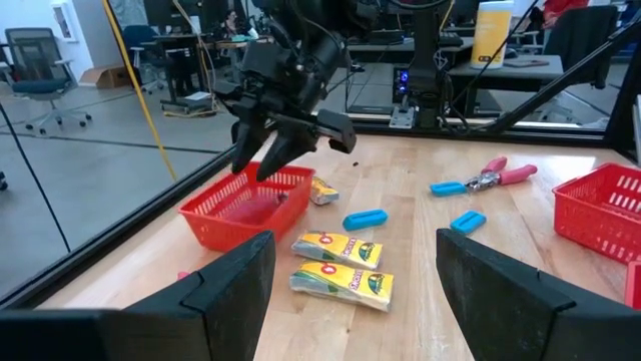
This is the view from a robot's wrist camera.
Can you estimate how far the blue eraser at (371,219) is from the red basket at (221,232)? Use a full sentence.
The red basket at (221,232) and the blue eraser at (371,219) are 18.3 centimetres apart.

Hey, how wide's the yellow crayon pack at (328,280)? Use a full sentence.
The span of the yellow crayon pack at (328,280) from edge to edge is 3.1 centimetres.

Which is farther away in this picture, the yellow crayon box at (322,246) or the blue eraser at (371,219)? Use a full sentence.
Depth comparison of the yellow crayon box at (322,246) and the blue eraser at (371,219): the farther is the blue eraser.

